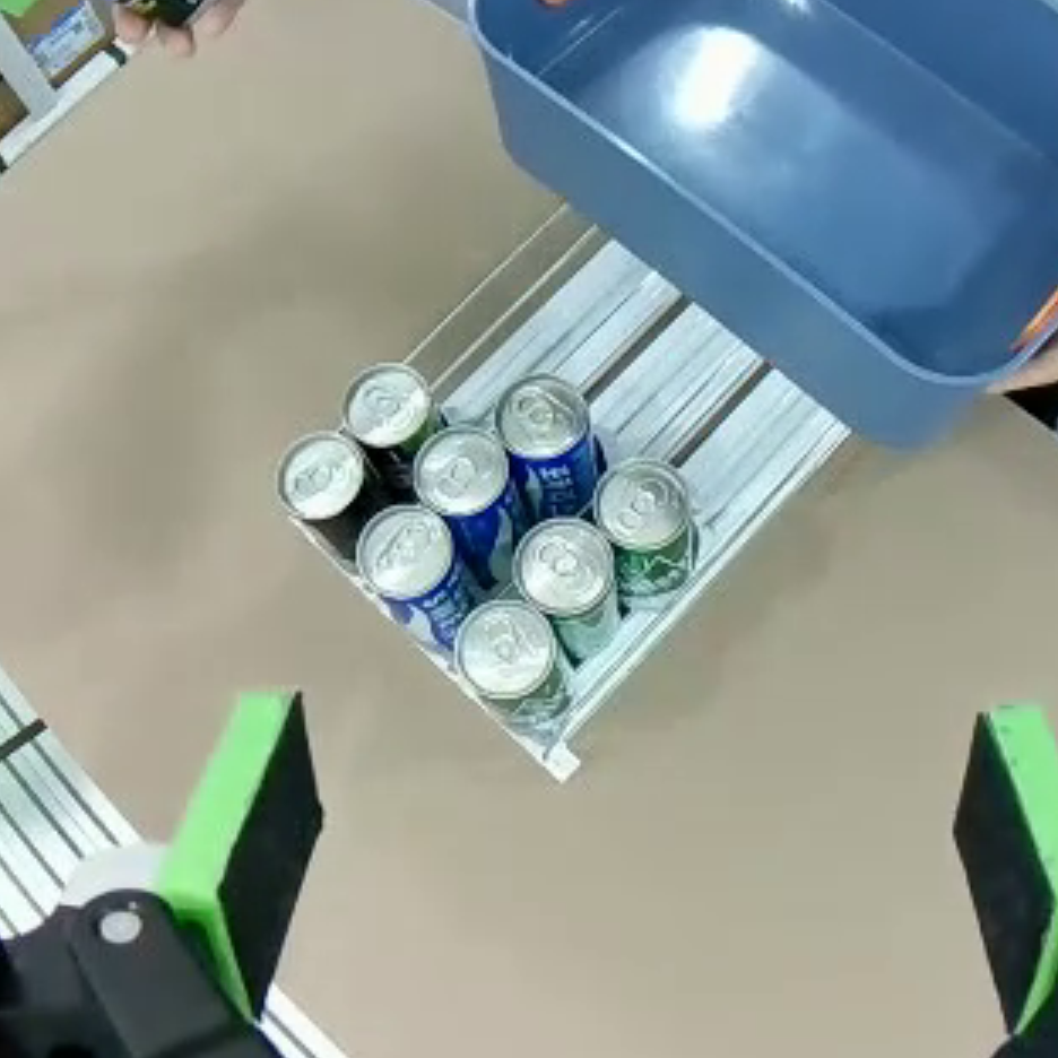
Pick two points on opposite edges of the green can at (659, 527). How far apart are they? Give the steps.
Actual span ≈ 4.4 cm
Edges: (612, 540), (694, 519)
Span in pixels = √((694 - 612)² + (540 - 519)²) = 85 px
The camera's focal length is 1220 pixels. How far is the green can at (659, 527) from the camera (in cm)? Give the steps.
Depth = focal length · actual span / span in pixels = 1220 · 4.4 / 85 = 63.2 cm
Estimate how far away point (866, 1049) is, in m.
0.632
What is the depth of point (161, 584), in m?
0.778
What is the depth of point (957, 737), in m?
0.705
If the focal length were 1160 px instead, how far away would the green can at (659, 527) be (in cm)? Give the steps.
Depth = focal length · actual span / span in pixels = 1160 · 4.4 / 85 = 60.0 cm
